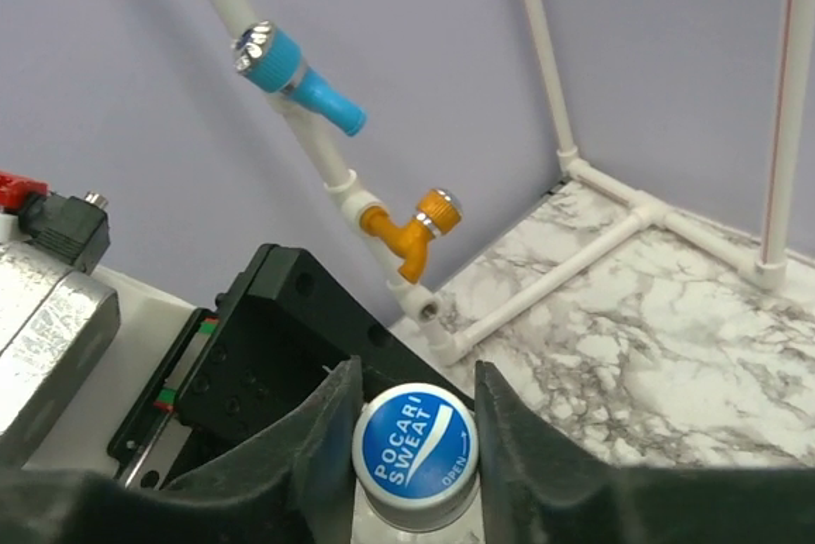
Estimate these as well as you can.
> With respect to the gripper, is the red cap located on the left or on the right?
1. right
2. left
2. left
> How much farther forward along the gripper's pointing direction is the red cap than the fingertips?
1. 3.3 centimeters
2. 6.4 centimeters
3. 1.7 centimeters
3. 1.7 centimeters
